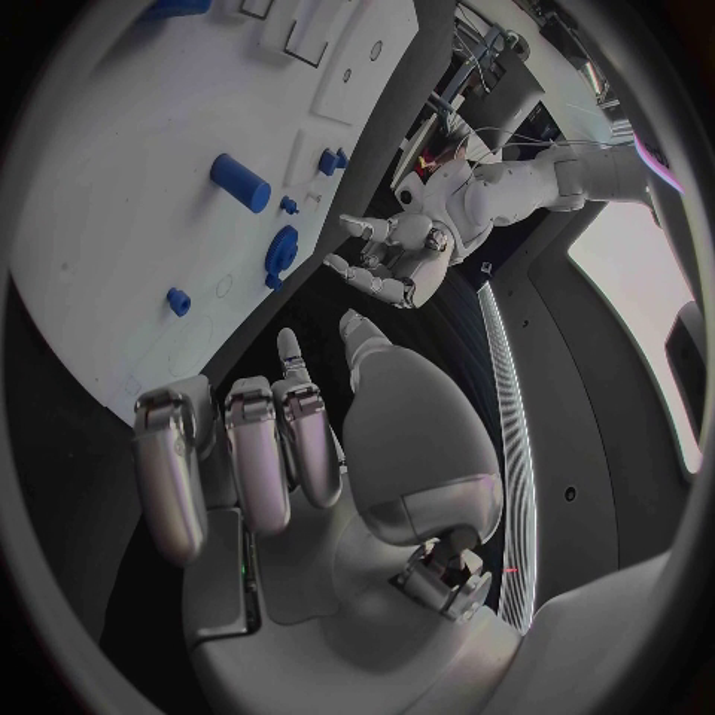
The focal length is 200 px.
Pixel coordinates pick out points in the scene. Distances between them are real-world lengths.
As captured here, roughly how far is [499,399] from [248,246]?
1958 mm

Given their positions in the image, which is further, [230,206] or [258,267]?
[258,267]

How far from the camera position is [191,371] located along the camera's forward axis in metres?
0.19

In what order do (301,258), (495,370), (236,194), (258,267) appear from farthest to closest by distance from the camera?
1. (495,370)
2. (301,258)
3. (258,267)
4. (236,194)

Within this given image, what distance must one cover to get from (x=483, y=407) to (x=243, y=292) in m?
1.57

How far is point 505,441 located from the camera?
1.20m

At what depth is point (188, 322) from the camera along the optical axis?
0.14 m

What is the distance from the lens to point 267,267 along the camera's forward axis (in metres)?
0.24

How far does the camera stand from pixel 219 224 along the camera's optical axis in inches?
4.50

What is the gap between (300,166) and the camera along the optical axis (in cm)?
16.5

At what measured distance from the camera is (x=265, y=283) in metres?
0.27

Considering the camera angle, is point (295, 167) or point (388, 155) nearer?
point (295, 167)

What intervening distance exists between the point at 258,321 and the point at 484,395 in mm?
1617

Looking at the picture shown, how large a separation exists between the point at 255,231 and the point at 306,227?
139 mm

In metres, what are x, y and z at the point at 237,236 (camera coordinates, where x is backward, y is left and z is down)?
(-0.145, 0.101, -0.084)

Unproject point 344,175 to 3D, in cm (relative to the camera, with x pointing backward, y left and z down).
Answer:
(-31.3, 1.6, -27.0)

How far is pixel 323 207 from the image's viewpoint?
30.9 centimetres

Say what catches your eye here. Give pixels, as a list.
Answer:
- board (119, 195)
